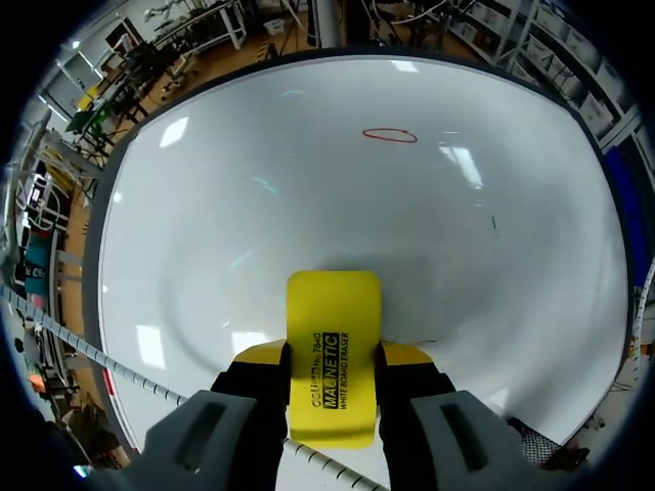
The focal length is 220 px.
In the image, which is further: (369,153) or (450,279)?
(369,153)

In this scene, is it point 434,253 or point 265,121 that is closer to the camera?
point 434,253

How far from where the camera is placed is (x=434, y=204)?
0.14 metres

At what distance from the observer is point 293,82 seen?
183 mm

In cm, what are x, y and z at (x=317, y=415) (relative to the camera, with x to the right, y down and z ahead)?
(-0.8, 8.3, 8.5)

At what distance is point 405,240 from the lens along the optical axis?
13.6 cm

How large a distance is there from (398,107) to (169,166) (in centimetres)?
24.5

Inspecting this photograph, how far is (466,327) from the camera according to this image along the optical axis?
12.0 centimetres

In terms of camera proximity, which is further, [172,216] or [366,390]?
[172,216]

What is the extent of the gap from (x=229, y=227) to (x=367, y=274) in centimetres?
10.9

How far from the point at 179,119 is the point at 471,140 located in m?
0.35

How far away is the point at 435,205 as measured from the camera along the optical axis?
139mm

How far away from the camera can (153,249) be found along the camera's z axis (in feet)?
0.51

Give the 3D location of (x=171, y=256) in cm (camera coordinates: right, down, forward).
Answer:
(-14.1, 0.5, 15.0)

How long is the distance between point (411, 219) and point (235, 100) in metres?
0.23

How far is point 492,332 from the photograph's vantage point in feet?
0.38

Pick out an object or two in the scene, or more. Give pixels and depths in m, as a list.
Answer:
- yellow eraser (335, 308): 0.100 m

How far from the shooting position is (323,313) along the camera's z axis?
99 millimetres
